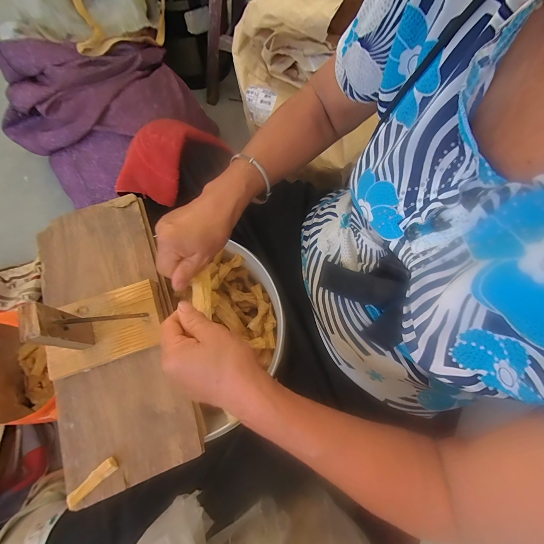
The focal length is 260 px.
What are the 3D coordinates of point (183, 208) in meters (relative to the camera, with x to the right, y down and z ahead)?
(-0.102, -0.073, 0.297)

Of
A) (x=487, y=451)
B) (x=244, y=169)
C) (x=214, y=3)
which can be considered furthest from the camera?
(x=214, y=3)

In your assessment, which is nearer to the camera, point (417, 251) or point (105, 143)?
point (417, 251)

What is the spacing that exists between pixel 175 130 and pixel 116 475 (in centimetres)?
48.4

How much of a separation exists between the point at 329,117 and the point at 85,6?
2.340 feet

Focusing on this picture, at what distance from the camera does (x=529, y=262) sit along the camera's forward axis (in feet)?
0.427

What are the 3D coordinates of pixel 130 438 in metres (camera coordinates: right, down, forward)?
(-0.171, 0.201, 0.312)

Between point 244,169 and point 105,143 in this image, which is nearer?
point 244,169

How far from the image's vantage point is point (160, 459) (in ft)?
1.000

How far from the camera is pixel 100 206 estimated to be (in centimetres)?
40.3

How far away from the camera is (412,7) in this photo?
183mm

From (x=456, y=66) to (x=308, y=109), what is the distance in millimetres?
178

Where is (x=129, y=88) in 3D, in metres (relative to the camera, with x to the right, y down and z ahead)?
(-0.315, -0.406, 0.570)

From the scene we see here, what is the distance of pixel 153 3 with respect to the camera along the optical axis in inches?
26.07

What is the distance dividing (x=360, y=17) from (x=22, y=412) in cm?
84.1

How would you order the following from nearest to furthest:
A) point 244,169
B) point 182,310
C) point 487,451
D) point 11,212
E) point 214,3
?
point 487,451
point 182,310
point 244,169
point 214,3
point 11,212

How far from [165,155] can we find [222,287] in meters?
0.241

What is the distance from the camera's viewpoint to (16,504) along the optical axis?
0.498 m

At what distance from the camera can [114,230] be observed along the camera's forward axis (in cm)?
38.6

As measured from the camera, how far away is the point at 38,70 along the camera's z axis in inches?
22.61

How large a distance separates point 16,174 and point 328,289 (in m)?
1.024

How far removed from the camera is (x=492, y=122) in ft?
0.515

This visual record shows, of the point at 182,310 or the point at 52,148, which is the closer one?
the point at 182,310
